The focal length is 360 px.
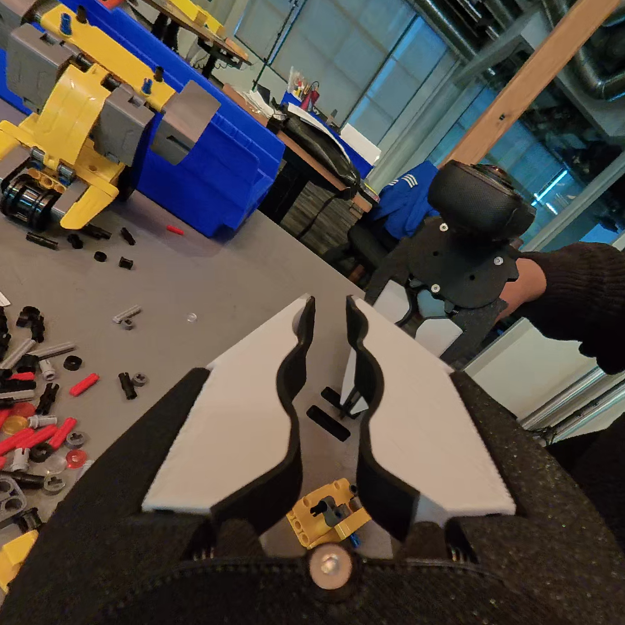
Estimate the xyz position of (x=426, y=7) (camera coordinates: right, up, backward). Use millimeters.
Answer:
(1596, 4085, -5107)

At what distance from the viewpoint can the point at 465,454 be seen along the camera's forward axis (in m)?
0.069

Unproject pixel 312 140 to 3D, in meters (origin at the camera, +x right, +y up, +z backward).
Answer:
(0.017, 0.671, -1.499)

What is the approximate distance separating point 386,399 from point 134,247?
29.2cm

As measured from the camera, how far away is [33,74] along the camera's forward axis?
0.775 feet

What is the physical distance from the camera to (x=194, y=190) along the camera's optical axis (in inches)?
15.06

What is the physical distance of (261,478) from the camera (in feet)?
0.218

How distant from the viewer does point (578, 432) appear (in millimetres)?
2488

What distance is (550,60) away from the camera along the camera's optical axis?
7.387 ft

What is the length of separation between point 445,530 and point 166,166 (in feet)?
1.295

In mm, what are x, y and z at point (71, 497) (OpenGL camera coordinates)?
(-42, -33, -66)

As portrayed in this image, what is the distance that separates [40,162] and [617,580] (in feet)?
1.083

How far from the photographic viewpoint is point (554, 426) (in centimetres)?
254.1

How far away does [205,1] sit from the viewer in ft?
17.449

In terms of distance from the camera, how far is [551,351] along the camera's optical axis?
2.722 m

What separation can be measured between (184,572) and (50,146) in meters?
0.279
